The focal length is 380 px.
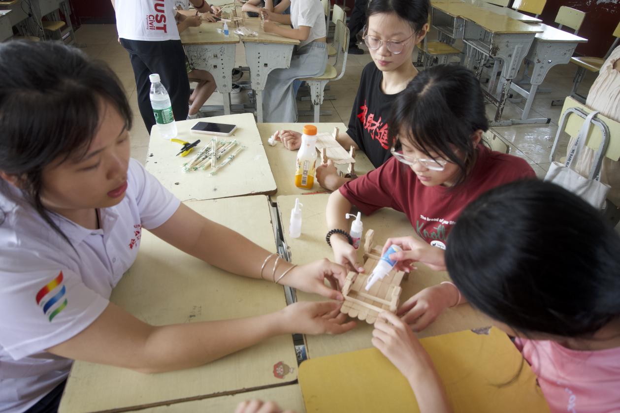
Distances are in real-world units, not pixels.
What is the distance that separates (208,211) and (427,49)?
4085 millimetres

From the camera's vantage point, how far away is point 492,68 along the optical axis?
18.1 ft

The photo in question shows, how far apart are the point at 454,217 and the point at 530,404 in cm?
55

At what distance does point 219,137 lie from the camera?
178 centimetres

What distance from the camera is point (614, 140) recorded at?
1.87 meters

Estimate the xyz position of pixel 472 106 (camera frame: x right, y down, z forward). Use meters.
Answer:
(0.44, -0.27, 1.04)

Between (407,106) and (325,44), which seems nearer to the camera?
(407,106)

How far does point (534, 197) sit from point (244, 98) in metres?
4.18

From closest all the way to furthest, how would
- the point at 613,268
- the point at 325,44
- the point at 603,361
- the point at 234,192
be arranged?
the point at 613,268 < the point at 603,361 < the point at 234,192 < the point at 325,44

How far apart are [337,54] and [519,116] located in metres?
2.24

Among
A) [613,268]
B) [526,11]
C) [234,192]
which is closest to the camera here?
[613,268]

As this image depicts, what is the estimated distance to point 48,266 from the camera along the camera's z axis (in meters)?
0.71

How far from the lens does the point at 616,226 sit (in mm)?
2363

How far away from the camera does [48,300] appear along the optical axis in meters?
0.69

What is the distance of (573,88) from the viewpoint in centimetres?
445

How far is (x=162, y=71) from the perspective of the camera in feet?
8.99

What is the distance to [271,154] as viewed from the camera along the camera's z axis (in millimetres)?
1732

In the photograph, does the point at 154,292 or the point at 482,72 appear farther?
the point at 482,72

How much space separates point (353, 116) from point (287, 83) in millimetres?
1784

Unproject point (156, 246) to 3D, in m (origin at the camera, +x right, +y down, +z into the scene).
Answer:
(-0.48, 0.12, 1.18)

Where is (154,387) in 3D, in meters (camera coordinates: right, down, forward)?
(-0.33, 0.38, 0.80)

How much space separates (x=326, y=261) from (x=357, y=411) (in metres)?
0.39

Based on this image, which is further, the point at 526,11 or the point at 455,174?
the point at 526,11
